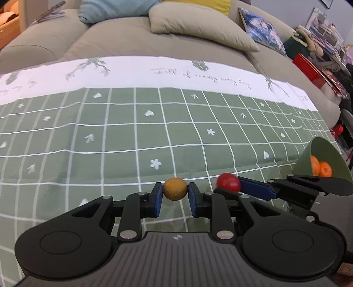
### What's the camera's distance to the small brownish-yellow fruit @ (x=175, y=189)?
about 141 millimeters

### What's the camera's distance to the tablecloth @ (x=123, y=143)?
about 222 millimeters

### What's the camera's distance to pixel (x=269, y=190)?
about 144 millimeters

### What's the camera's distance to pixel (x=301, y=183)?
about 132 millimeters

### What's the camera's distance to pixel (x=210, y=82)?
about 369 millimeters

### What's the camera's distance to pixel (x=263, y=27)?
about 721 millimeters

